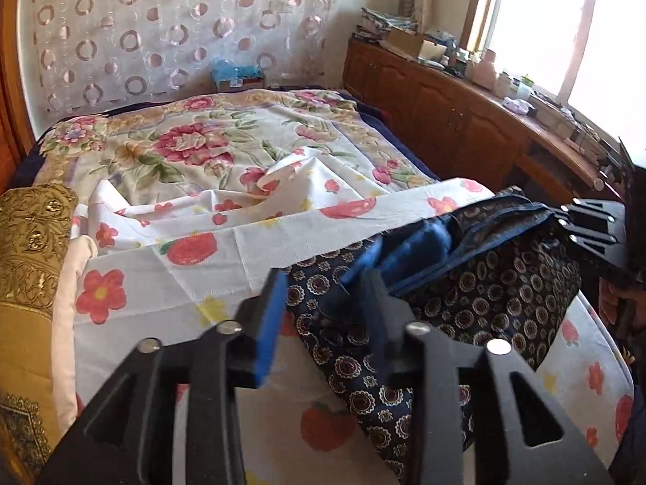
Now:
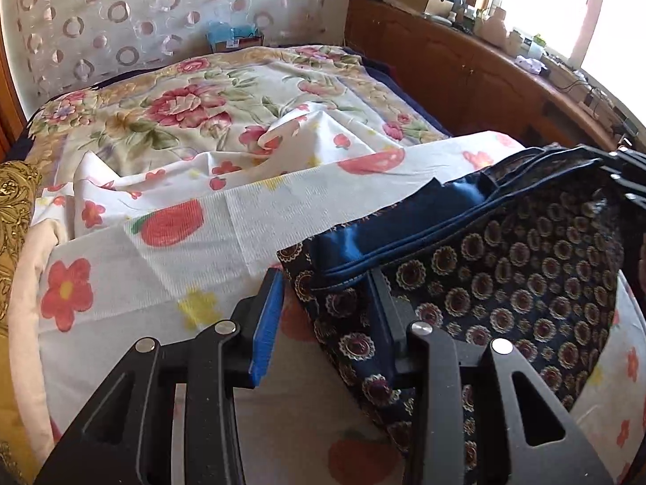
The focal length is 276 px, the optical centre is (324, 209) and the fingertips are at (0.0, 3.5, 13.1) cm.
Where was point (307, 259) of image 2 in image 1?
[292, 278]
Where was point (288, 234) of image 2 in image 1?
[280, 261]
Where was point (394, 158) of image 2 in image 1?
[366, 206]
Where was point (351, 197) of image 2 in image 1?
[329, 236]
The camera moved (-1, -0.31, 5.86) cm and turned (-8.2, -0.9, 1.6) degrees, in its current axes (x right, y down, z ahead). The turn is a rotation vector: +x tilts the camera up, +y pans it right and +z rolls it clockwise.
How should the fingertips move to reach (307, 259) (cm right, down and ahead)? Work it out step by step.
Same point in image 1: (292, 278)
Lens distortion: too large to triangulate
Estimated depth ≈ 13.6 cm
Right of the camera = (x - centre x) · depth / focal length = (307 - 324) · 13.6 / 276 = -0.8 cm
Down from the camera = (y - centre y) · depth / focal length = (259 - 209) · 13.6 / 276 = 2.5 cm
From the fingertips = (right, down, depth) - fingertips = (-0.8, 2.5, 13.6) - (0.0, 3.5, 13.1) = (-0.8, -1.0, 0.5) cm
Between the fingers? maybe
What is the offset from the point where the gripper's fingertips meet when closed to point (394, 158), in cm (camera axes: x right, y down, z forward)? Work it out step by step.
Same point in image 1: (366, 206)
Lens distortion: small
Corrected for the turn = (366, 206) rotated by (8.2, 0.9, -1.6) degrees = (370, 165)
Disparity in x = 370 - 394 = -24 px
Pixels from centre = 370 - 324 = 46 px
Depth = (focal length · move right - pixels from centre · move ahead) / disparity = (276 · (-1) - 46 · 5.86) / (-24) = (-276 - 269.56) / (-24) = -545.56 / (-24) = 22.7 cm
Right of the camera ≈ 6.0 cm
Down from the camera ≈ -4.3 cm
From the fingertips = (right, down, depth) - fingertips = (6.0, -4.3, 22.7) - (0.0, 3.5, 13.1) = (6.0, -7.8, 9.6) cm
Between the fingers? no
